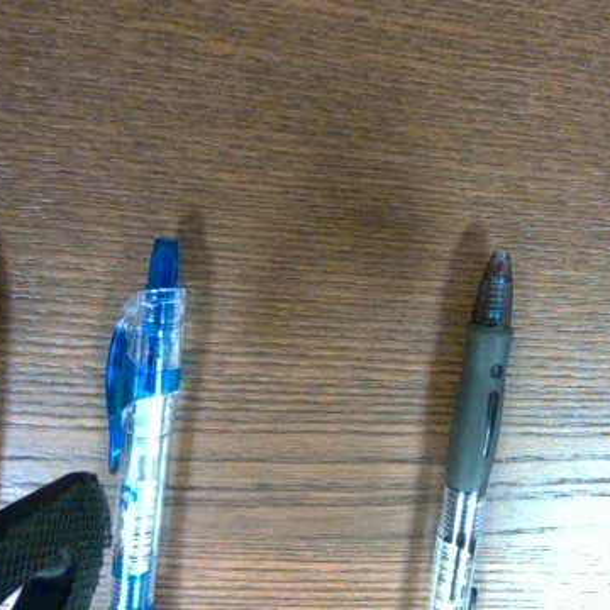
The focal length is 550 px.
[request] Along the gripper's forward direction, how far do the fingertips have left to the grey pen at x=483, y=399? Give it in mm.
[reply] 33 millimeters
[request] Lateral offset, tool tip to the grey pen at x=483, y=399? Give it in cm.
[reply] Right 2.4 centimeters
